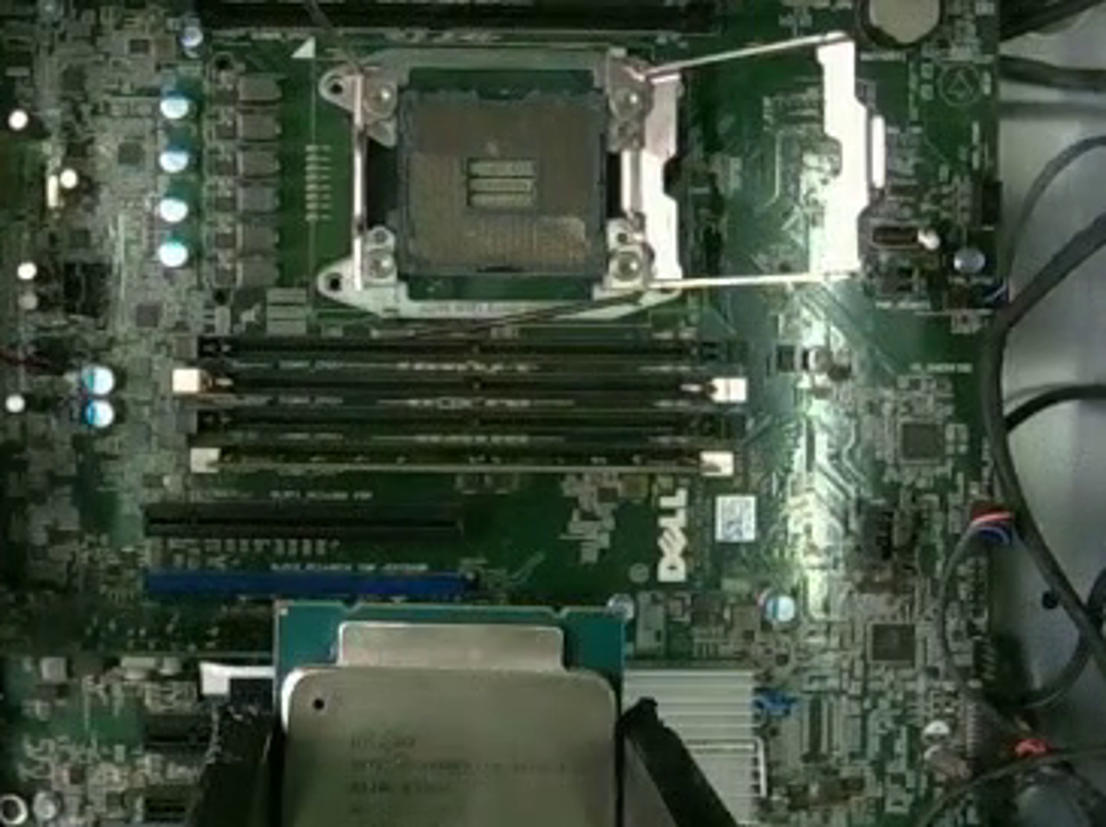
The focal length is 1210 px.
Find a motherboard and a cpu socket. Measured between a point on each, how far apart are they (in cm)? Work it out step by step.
Motherboard: pixel (440, 237), depth ≈ 34.1 cm
Cpu socket: pixel (507, 168), depth ≈ 34.1 cm
Difference in the image plane ≈ 2.7 cm
Depth difference = 34.1 - 34.1 = 0.0 cm
Distance = sqrt(difference in the image plane^2 + depth difference^2) = sqrt(2.7^2 + 0.0^2) = 2.7 cm
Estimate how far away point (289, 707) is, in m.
0.152
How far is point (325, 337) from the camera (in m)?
0.341
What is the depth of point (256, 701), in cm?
27.6
